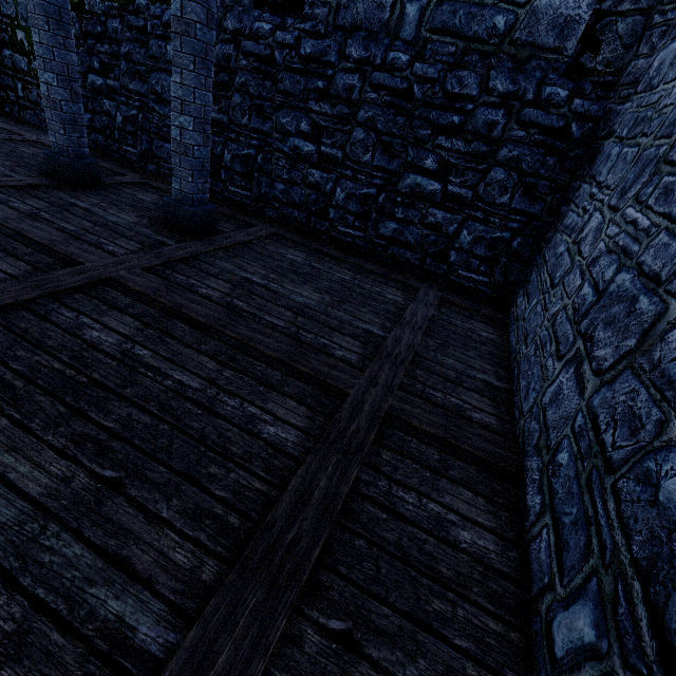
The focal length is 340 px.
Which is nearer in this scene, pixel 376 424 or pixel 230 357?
pixel 376 424

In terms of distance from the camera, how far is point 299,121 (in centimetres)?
566

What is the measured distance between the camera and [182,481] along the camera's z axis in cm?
184

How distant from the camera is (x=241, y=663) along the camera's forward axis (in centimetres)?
127

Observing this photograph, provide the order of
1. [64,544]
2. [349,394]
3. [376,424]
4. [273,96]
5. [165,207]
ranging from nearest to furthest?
[64,544] → [376,424] → [349,394] → [165,207] → [273,96]

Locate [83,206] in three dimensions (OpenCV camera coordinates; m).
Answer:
(-3.61, -1.87, 4.80)

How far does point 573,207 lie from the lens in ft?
14.2

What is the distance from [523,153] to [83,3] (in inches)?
360

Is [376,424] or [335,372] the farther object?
[335,372]

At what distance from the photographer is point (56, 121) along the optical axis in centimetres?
506

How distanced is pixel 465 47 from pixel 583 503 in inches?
231

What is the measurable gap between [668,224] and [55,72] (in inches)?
284

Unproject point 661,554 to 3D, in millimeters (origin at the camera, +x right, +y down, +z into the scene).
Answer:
(1114, 743, 1163)

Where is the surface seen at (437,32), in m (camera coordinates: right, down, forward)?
(1.43, -4.37, 4.83)

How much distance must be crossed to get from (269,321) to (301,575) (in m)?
2.30

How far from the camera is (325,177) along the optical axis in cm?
584

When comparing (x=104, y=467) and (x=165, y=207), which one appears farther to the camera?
(x=165, y=207)

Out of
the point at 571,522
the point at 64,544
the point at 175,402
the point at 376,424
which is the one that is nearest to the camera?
the point at 64,544

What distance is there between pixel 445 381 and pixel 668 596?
2.23 m

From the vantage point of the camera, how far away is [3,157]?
18.9ft

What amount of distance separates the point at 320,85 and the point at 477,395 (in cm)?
526

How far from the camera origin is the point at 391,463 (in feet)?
7.49

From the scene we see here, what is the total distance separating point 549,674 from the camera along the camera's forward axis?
1409 mm
